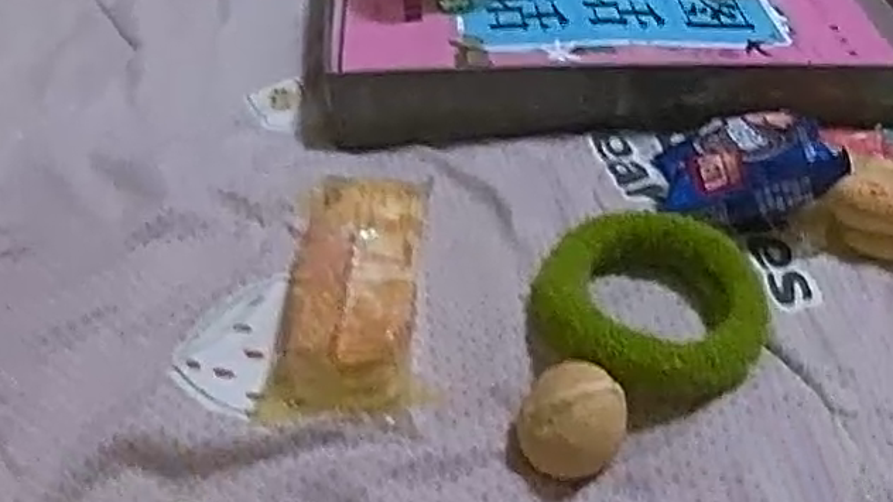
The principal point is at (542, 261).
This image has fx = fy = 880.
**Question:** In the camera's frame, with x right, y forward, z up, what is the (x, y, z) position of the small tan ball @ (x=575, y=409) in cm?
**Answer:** (1.1, 24.2, -3.5)

